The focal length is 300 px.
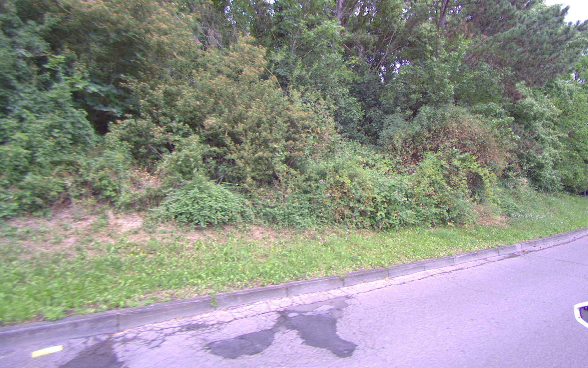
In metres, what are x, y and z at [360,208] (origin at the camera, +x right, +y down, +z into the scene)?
(1.55, 0.50, 7.19)

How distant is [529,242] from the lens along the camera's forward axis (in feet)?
27.9

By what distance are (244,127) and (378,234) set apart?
3.74 metres

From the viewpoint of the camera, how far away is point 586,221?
43.6ft

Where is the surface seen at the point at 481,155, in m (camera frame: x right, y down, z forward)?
(5.92, -0.92, 9.61)

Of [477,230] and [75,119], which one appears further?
[477,230]

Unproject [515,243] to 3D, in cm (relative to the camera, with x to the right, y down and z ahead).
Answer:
(584, 146, 802)

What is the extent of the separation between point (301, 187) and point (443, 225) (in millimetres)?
3840

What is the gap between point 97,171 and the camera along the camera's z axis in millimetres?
5137

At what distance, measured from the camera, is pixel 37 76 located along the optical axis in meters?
5.54

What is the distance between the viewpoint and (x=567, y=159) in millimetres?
25494

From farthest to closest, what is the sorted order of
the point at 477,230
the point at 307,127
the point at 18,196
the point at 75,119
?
the point at 477,230 → the point at 307,127 → the point at 75,119 → the point at 18,196

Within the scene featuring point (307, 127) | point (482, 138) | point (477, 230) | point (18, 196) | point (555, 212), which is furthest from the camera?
point (555, 212)

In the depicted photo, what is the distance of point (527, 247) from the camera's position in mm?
7827

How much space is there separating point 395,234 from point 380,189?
1042mm

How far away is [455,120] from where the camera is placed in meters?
9.48

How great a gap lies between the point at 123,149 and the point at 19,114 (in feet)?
5.64

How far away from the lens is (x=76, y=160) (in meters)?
5.34

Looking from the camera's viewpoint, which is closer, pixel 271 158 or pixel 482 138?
pixel 271 158

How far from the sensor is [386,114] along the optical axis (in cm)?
1130

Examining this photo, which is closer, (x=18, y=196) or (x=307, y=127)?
(x=18, y=196)

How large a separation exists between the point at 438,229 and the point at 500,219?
14.9 ft

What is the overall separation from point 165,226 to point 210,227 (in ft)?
2.42
